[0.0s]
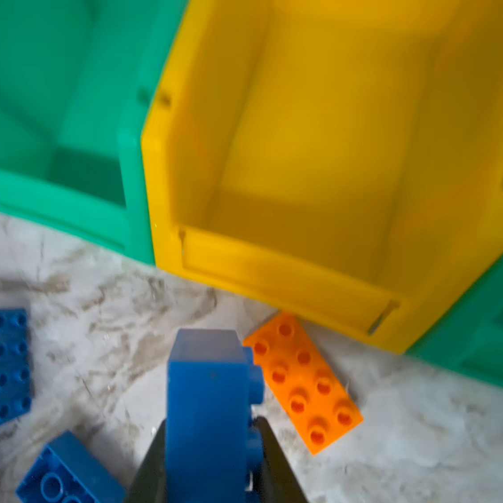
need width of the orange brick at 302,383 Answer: 3.2 cm
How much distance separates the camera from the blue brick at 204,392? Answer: 7.1 cm
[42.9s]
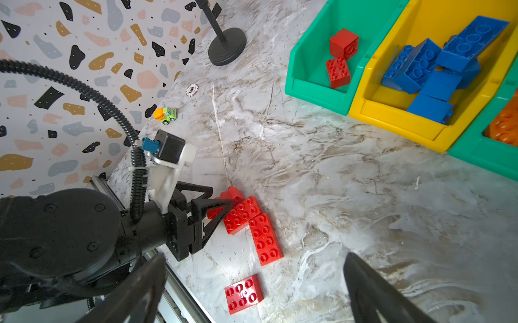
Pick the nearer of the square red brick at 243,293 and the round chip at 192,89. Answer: The square red brick
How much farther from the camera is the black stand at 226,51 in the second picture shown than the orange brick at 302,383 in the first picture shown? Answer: 32.0 cm
